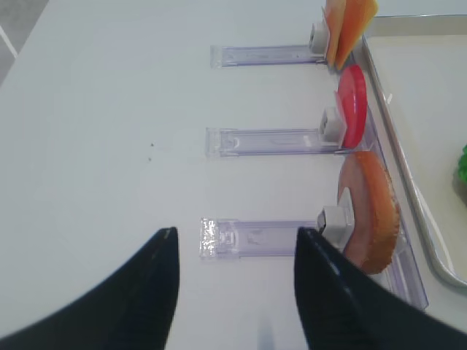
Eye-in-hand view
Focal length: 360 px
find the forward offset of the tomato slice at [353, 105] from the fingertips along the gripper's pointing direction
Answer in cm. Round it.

23 cm

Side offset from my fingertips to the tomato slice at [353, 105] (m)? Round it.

right by 0.11 m

